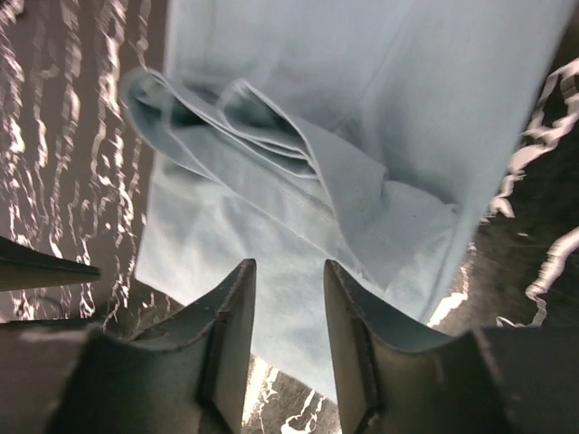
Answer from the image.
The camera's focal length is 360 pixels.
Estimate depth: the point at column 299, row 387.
about 28.8 cm

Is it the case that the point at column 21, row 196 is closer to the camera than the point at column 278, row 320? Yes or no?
no

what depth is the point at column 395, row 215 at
about 18.7 cm

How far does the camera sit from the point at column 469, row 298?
about 20.7 cm

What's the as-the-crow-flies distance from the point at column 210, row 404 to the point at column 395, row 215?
about 14.4 cm

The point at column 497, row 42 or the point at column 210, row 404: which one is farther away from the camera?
the point at column 497, row 42

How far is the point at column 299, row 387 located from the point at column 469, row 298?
about 15.7 cm

